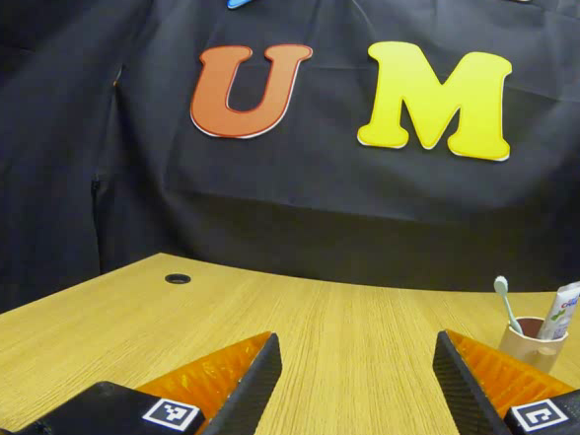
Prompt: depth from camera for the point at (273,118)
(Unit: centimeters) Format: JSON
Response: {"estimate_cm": 64.7}

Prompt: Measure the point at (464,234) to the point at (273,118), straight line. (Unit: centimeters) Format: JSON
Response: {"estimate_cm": 47.8}

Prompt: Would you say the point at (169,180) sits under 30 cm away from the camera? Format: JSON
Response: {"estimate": false}

